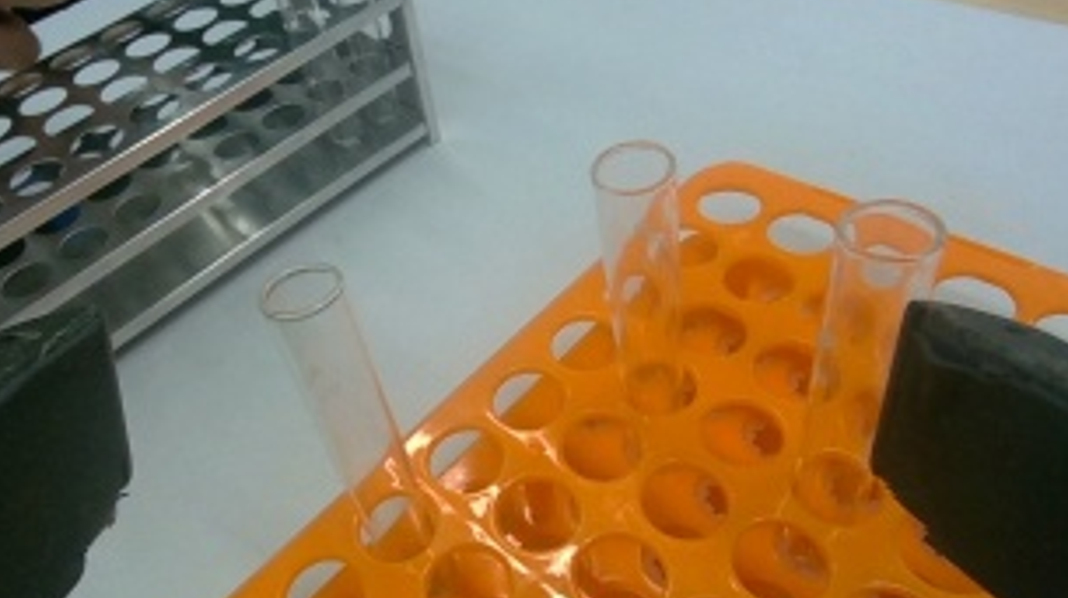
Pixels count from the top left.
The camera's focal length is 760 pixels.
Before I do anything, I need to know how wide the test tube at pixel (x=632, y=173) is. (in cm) Roughly 1.3 centimeters.
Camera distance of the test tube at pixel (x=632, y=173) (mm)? I'd say 140 millimeters.
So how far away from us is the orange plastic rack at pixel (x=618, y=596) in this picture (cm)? Somewhere near 15.6 centimeters.
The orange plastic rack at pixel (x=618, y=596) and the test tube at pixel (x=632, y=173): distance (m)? Approximately 0.085 meters.
